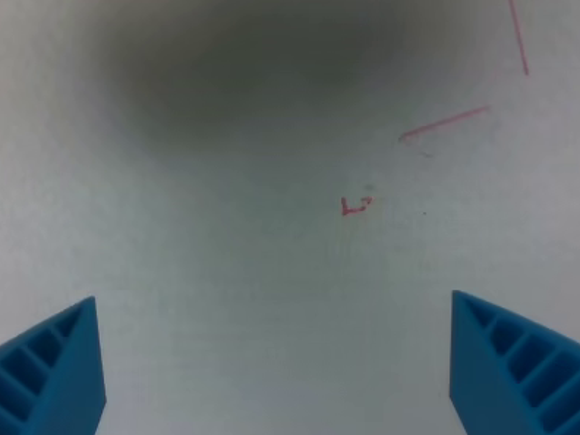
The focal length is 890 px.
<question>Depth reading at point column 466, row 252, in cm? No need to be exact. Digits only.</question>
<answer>36</answer>
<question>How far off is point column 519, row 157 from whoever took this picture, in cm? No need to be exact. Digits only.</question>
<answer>35</answer>
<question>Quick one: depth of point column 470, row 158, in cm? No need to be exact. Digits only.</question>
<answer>34</answer>
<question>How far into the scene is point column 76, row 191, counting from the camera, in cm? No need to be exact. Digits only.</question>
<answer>34</answer>
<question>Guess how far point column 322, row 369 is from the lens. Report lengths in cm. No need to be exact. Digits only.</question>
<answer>38</answer>
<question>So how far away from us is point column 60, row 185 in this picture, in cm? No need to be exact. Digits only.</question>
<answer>34</answer>
